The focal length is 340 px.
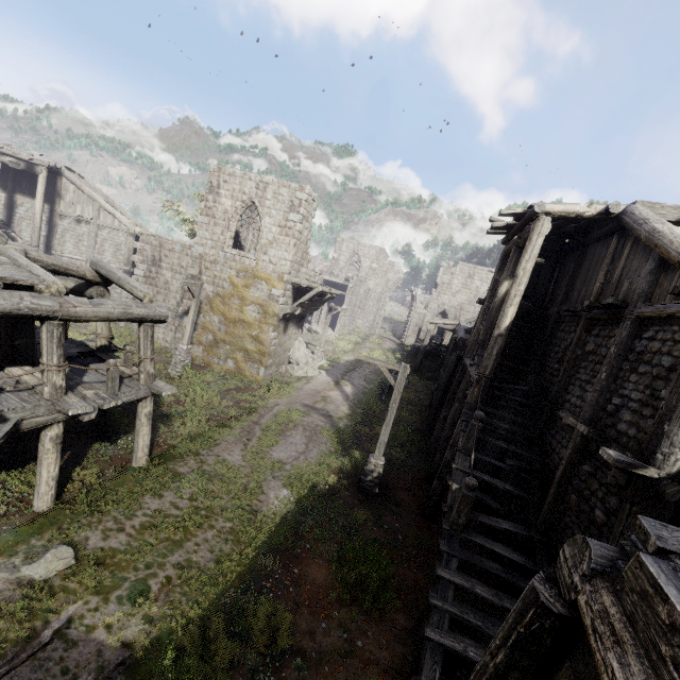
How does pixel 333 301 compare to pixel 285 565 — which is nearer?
pixel 285 565

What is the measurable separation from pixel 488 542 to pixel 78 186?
105ft

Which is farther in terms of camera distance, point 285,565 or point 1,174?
point 1,174

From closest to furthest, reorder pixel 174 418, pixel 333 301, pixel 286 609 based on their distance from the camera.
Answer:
pixel 286 609 < pixel 174 418 < pixel 333 301

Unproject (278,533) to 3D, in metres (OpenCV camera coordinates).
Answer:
(-1.65, 5.24, 9.18)

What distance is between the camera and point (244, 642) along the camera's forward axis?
6.43 metres

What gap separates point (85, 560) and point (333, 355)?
77.3 feet

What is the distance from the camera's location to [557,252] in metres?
13.9

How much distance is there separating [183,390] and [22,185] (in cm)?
2008

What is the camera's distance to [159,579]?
23.1ft

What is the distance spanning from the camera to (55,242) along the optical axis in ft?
81.0

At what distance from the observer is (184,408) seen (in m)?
15.3

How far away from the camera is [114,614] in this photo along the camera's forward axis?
618 centimetres

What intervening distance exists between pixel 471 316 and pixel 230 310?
29.5 meters

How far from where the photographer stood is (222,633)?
646cm

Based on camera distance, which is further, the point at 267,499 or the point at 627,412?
the point at 267,499

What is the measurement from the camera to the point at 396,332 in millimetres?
47406

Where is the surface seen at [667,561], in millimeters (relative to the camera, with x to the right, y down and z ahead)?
(2348, 1587, 2436)

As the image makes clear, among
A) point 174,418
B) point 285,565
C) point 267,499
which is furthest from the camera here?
point 174,418

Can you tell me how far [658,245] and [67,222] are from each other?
1281 inches

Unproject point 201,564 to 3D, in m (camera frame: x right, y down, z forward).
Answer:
(-3.10, 5.03, 7.61)

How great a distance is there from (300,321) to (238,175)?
9.68 meters

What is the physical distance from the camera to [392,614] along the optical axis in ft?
25.3
